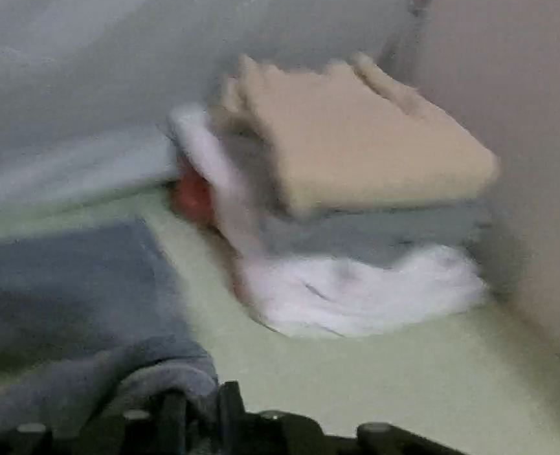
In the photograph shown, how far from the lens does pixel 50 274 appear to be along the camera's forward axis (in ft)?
1.375

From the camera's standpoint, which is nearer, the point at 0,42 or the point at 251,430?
the point at 251,430

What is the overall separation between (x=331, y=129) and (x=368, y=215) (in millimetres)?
75

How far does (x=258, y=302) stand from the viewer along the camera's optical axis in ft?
1.373

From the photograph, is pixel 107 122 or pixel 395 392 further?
pixel 107 122

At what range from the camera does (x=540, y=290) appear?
1.583 feet

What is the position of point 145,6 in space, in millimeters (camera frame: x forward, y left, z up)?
(436, 125, 225)

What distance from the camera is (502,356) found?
419mm

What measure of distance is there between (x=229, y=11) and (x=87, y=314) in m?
0.346

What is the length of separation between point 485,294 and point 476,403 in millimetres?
163

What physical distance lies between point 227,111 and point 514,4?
347 mm

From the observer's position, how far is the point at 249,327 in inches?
15.99

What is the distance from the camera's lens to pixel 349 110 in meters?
0.414

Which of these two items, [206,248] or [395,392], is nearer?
[395,392]

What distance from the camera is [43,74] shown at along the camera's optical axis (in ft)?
1.384

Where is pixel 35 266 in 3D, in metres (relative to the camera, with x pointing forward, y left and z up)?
(0.427, 0.236, -0.035)

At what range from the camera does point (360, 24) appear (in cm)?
56.2

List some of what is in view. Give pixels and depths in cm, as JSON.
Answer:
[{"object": "jeans", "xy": [42, 292], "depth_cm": 39.5}]
